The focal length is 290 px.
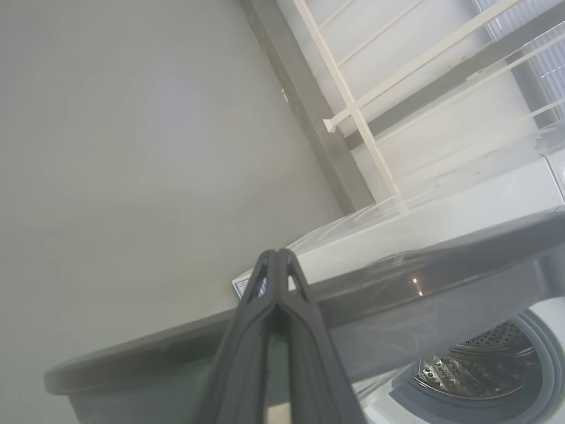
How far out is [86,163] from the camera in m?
0.614

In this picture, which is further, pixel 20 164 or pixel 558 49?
pixel 558 49

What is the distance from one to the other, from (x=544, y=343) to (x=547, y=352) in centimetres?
1.9

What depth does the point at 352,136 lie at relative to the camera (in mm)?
1132

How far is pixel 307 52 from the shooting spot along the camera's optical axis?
1178 mm

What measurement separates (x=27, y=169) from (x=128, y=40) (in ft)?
1.649

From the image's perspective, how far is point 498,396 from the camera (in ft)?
1.668

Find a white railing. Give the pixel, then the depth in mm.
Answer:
(380, 89), 992 mm

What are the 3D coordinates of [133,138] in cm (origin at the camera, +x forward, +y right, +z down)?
(71.0, -37.4, -18.3)

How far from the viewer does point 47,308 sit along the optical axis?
483mm

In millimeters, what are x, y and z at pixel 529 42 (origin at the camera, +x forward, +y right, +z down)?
(788, 733, -501)

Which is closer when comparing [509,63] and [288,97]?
[509,63]

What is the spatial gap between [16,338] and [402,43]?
126.7 cm

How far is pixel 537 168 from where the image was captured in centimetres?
33.5

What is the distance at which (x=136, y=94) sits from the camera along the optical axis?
0.761 m

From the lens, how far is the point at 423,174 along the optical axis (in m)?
1.061

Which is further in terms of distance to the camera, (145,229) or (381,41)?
(381,41)

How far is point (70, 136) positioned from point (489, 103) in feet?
3.902
